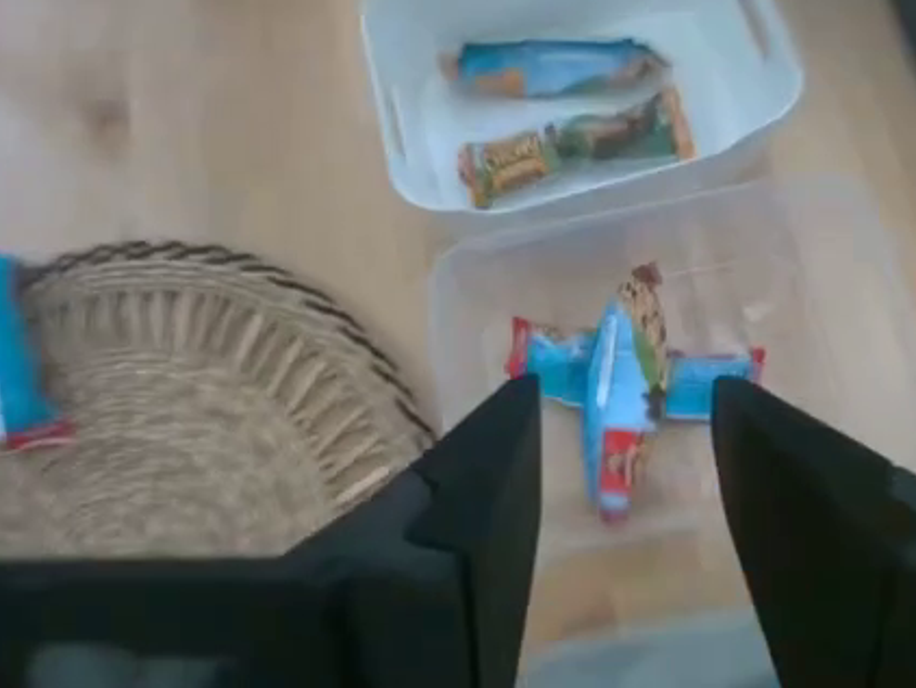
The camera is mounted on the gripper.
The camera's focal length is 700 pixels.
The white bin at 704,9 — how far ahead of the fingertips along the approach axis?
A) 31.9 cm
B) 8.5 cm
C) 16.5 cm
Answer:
A) 31.9 cm
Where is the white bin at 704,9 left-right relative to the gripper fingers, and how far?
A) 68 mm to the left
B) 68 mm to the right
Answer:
B) 68 mm to the right
